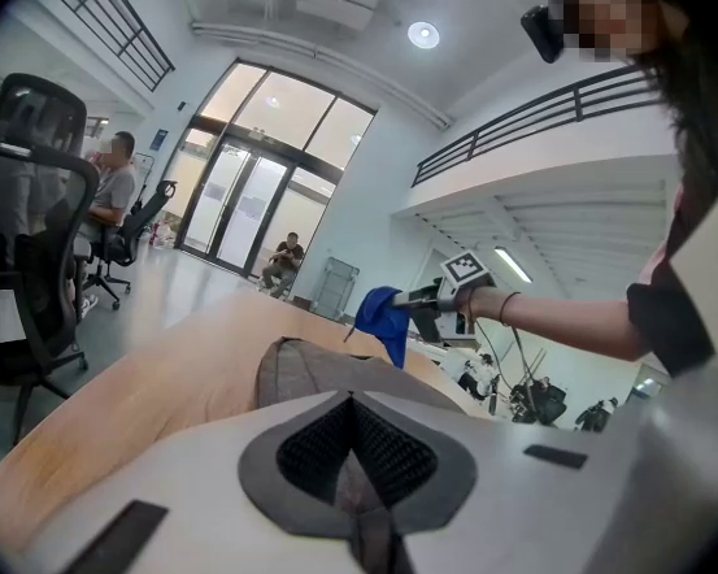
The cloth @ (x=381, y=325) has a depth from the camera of 406 mm.
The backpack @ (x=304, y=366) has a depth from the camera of 243 mm.
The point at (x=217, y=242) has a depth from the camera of 3329 mm.
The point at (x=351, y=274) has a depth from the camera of 3814 mm.
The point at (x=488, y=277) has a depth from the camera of 304 mm.
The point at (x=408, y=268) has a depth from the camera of 4188 mm.
